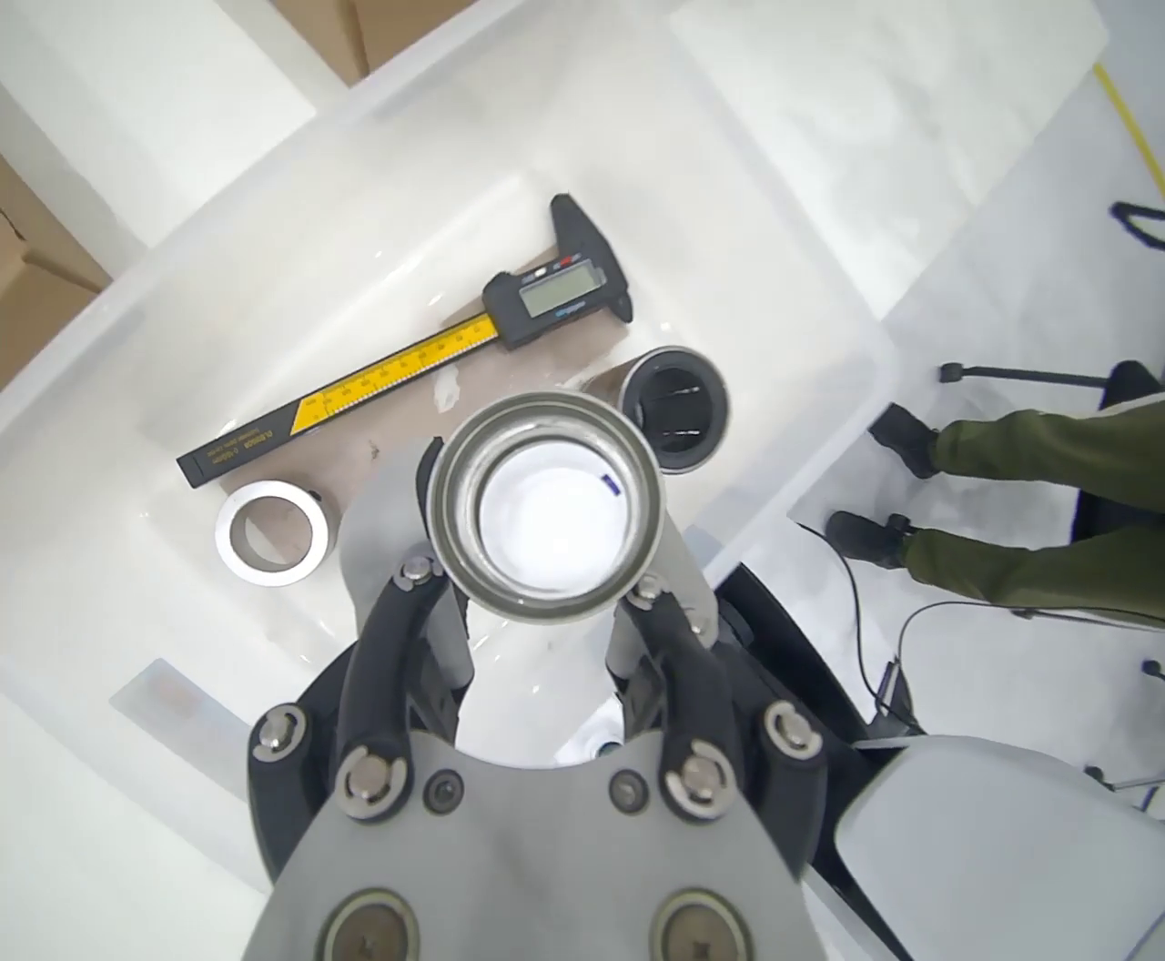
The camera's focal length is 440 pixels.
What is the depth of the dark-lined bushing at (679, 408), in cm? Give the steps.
True span ~ 5.1 cm
Edges: (631, 361), (718, 447)
Span in the image = sqrt((718 - 631)**2 + (447 - 361)**2) = 122 px
Depth = focal length * true span / span in the image = 440 * 5.1 / 122 = 18.4 cm
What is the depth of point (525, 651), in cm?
24.2
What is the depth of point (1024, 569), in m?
0.771
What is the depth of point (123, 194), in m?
0.189
